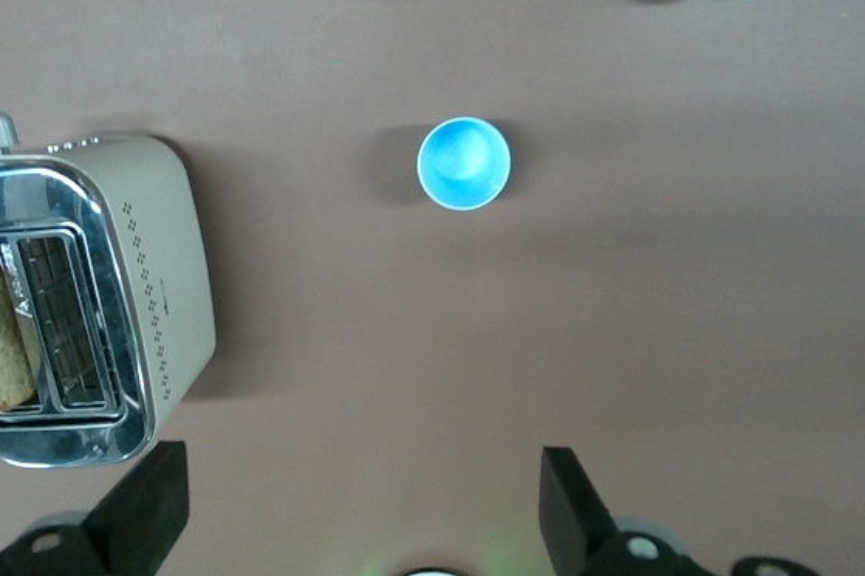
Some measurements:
Operator: Is the blue cup seen at (464, 157) positioned less than 70 cm from the arm's fingertips? Return a boolean.
Robot: true
